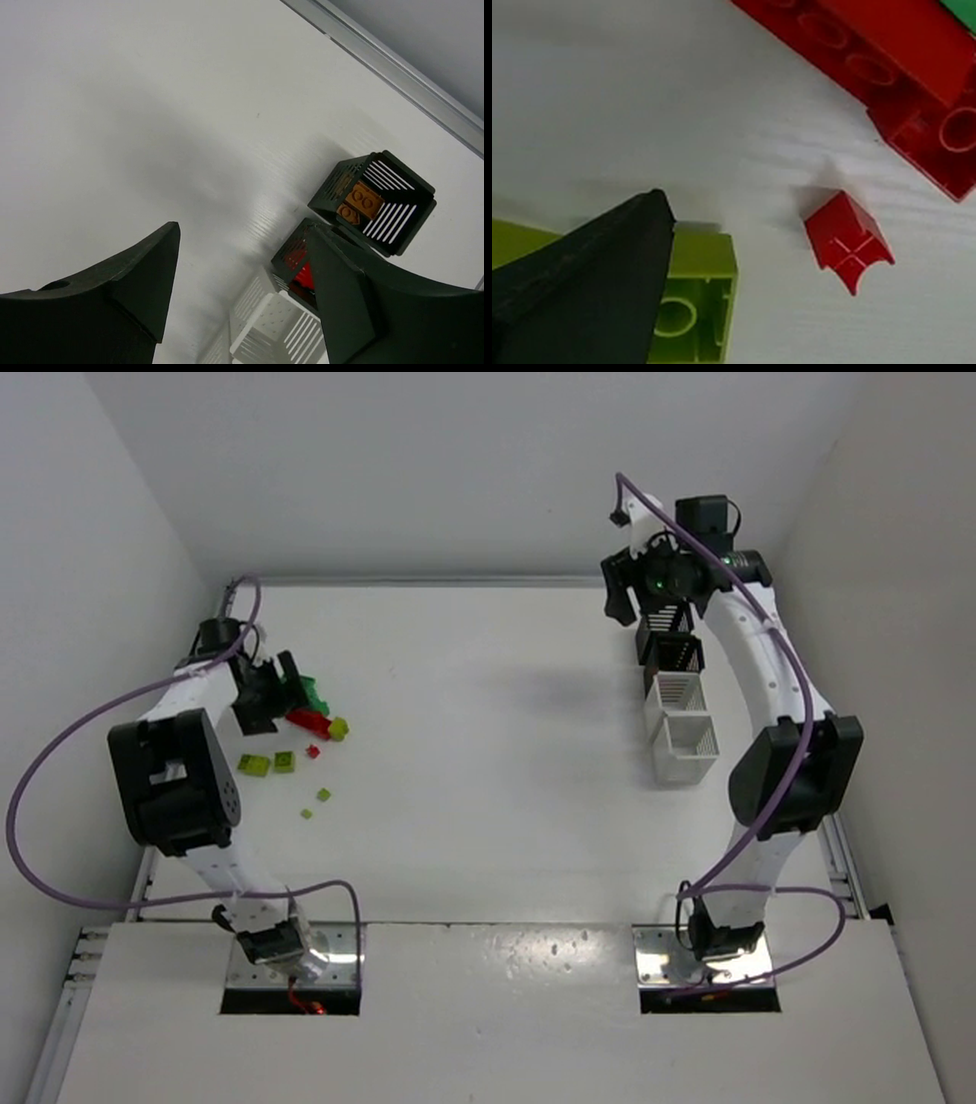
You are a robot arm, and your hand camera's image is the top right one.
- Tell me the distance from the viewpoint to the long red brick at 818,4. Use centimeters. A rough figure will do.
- 16cm.
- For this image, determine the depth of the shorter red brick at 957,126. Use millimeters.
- 185mm.
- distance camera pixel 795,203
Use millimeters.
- 212mm.
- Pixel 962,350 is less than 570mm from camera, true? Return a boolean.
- True
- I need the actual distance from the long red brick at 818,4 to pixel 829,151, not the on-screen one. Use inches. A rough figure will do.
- 2in.
